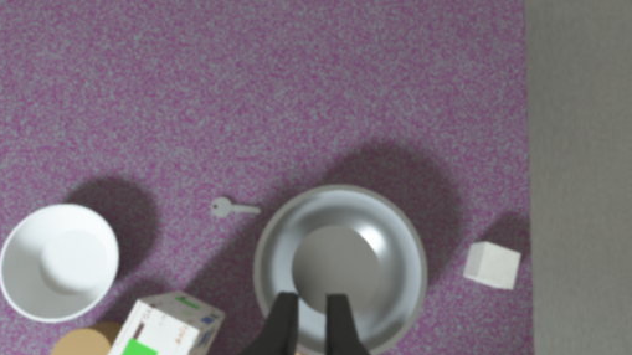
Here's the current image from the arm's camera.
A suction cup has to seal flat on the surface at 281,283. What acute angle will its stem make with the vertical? about 44 degrees
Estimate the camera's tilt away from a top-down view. about 13 degrees
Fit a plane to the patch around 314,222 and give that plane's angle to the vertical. about 51 degrees
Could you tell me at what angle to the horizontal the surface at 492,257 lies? about 0 degrees
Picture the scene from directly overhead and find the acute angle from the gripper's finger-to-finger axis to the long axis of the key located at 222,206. about 13 degrees
